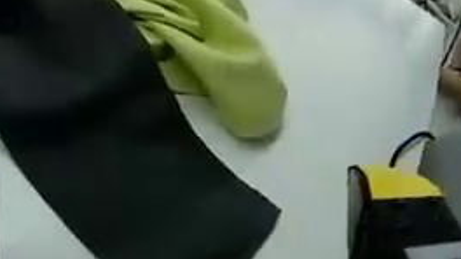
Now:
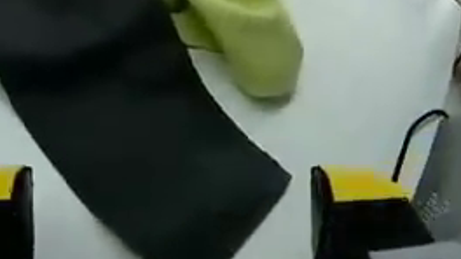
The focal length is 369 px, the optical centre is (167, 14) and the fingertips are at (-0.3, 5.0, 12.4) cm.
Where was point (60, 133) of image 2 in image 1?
[59, 183]
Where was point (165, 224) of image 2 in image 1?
out of view
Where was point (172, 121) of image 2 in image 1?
[163, 167]
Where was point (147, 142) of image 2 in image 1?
[141, 187]
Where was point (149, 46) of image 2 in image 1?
[138, 96]
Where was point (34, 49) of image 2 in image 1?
[25, 102]
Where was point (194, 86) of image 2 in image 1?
[183, 131]
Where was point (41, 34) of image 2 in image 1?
[31, 86]
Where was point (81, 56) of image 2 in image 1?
[73, 108]
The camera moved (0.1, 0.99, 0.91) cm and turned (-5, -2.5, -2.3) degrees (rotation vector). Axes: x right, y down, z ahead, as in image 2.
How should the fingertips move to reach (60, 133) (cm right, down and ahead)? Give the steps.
In image 1: (59, 183)
Lens distortion: too large to triangulate
Depth ≈ 15.4 cm
Right of the camera ≈ -4.8 cm
Down from the camera ≈ 5.3 cm
Offset = (right, down, depth) - fingertips = (-4.8, 5.3, 15.4) - (-0.3, 5.0, 12.4) = (-4.5, 0.3, 3.0) cm
Between the fingers? no
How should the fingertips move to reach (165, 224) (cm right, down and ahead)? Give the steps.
In image 1: out of view, so can't triangulate
Depth ≈ 13.5 cm
Right of the camera ≈ -0.1 cm
Down from the camera ≈ 8.7 cm
Offset = (right, down, depth) - fingertips = (-0.1, 8.7, 13.5) - (-0.3, 5.0, 12.4) = (0.2, 3.7, 1.1) cm
Between the fingers? no
